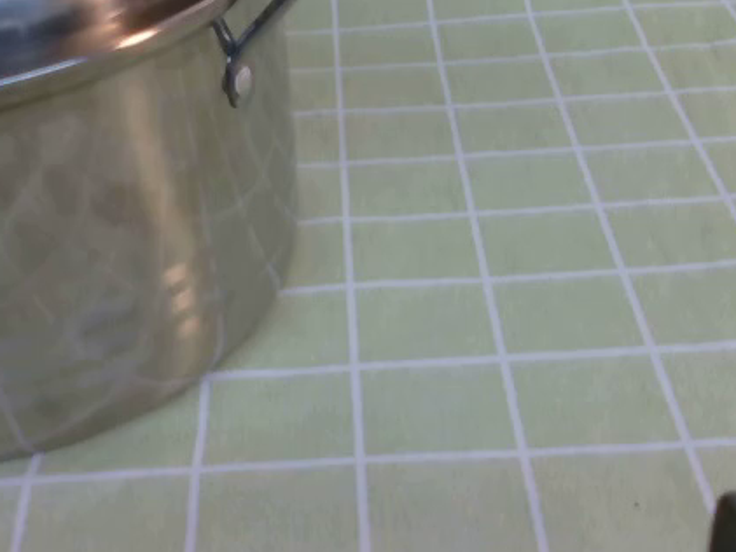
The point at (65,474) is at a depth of 31 centimeters.
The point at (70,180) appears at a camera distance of 26 centimeters.
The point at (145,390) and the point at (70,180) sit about 9 centimeters from each other.
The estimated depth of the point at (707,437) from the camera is 32 centimeters.
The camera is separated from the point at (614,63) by 48 centimeters.
